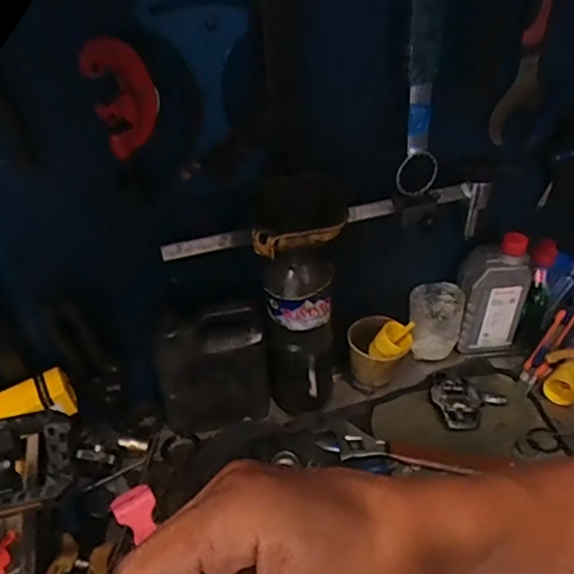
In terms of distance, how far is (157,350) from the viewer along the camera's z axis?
0.64m

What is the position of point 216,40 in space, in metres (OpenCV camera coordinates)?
(-0.063, -0.219, 0.509)

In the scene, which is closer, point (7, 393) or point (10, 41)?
point (10, 41)

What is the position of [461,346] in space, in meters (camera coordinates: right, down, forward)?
(0.247, 0.085, 0.809)

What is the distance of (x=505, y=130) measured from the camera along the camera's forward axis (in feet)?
2.41

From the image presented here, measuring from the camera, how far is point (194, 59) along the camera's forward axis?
1.672 feet

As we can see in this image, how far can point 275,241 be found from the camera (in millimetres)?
531

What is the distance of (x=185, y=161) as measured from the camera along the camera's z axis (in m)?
0.55

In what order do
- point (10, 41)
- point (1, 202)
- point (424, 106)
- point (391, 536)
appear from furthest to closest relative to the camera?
point (424, 106), point (1, 202), point (10, 41), point (391, 536)

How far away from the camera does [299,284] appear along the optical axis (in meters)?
0.63

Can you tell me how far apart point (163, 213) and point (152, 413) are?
0.29 m

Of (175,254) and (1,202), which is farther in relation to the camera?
(175,254)

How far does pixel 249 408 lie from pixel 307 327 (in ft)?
0.55

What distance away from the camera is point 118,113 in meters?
0.50

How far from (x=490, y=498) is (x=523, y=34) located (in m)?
0.52

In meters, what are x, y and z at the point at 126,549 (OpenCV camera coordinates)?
(-0.173, 0.283, 0.619)

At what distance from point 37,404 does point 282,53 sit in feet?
1.50

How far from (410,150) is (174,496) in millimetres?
470

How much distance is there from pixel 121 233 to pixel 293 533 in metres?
0.44

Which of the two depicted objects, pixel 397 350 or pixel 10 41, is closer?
pixel 10 41

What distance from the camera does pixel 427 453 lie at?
708mm

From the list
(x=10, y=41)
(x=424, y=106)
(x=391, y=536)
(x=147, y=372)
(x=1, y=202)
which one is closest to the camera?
(x=391, y=536)

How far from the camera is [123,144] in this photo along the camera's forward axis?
20.26 inches
